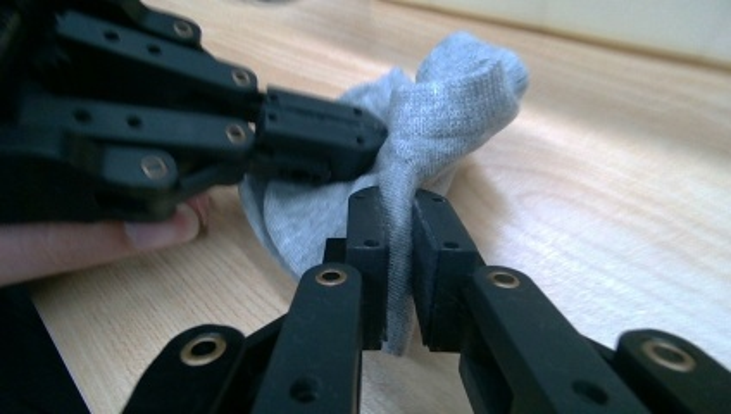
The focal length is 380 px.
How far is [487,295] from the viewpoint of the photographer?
62 mm

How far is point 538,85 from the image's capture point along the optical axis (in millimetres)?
149

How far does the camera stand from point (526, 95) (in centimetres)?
14.8

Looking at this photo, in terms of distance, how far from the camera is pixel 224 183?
0.103 m

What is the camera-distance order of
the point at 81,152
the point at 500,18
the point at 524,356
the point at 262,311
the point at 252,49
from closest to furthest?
the point at 524,356
the point at 81,152
the point at 262,311
the point at 500,18
the point at 252,49

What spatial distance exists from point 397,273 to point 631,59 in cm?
13.5

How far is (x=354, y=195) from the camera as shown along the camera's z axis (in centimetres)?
9.2

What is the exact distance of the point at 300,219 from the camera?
0.328ft

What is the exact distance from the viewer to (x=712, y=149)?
0.388 feet

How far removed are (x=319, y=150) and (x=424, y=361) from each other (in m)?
0.064

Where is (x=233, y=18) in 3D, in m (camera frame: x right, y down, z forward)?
(-0.084, -0.120, 0.238)

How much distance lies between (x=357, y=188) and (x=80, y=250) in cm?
7.8

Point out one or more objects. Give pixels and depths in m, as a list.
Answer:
- sock (457, 95): 0.083 m

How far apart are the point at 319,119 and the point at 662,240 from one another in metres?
0.103

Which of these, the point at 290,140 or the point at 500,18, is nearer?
the point at 290,140

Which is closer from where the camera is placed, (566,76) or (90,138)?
(90,138)

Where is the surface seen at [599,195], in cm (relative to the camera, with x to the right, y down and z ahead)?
(7.4, -0.3, 11.8)

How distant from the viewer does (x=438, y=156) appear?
8.9cm
